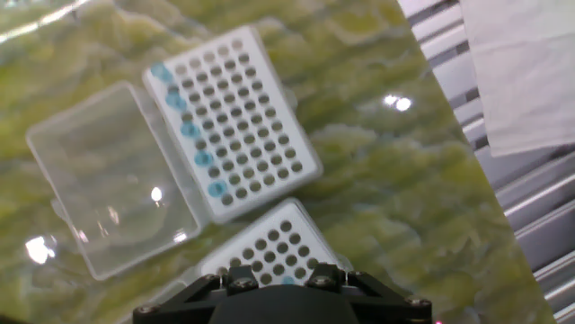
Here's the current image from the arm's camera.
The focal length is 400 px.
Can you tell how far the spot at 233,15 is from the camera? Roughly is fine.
13 inches.
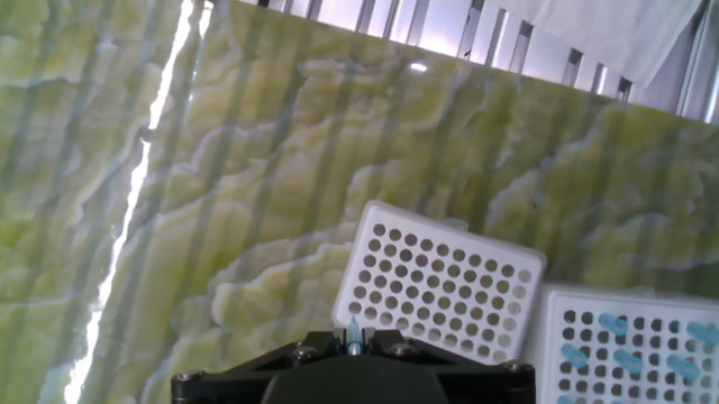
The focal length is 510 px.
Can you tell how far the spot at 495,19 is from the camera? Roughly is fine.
15 inches.
